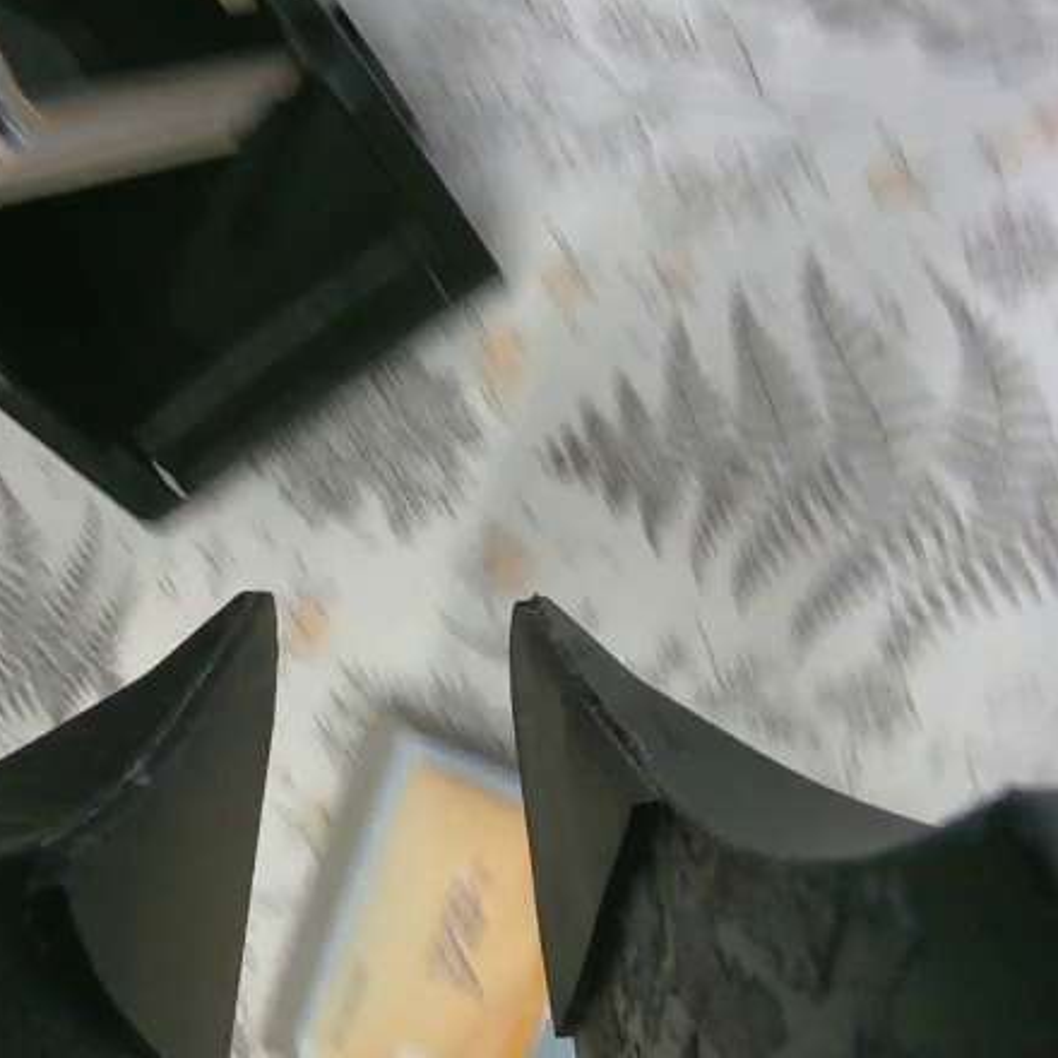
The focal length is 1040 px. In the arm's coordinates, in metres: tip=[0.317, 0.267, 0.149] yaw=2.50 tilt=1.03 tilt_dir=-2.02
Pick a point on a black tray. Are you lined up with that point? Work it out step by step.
Black tray: pixel (164, 301)
Going straight down, the gripper lands at: (557, 621)
Error right in the picture ≈ -0.121 m
Error up in the picture ≈ 0.100 m
Picture right, in the arm's axes = (cos(yaw), sin(yaw)) = (cos(2.50), sin(2.50)) = (-0.801, 0.598)
Picture up, in the arm's axes = (-sin(yaw), cos(yaw)) = (-0.598, -0.801)
Move = error right × picture right + error up × picture up = -0.121 × (-0.801, 0.598) + 0.100 × (-0.598, -0.801) = (0.037, -0.152) m
New position = tip + move = (0.317, 0.267) + (0.037, -0.152) = (0.354, 0.115) m
Distance to move = √(0.037² + (-0.152)²) = 0.156 m
Lined up (within 0.02 m)? 0.156 ≥ 0.02, so no
